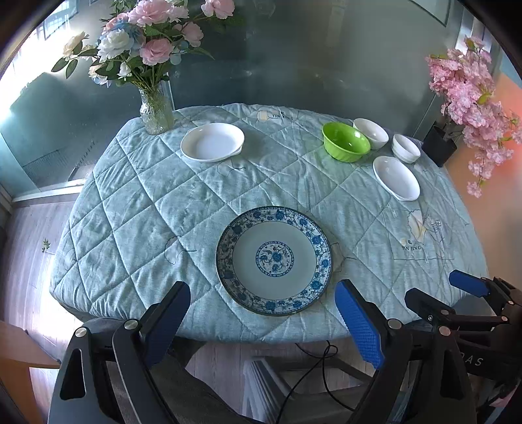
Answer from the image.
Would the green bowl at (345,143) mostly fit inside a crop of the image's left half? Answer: No
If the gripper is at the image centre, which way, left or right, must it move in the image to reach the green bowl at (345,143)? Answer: Right
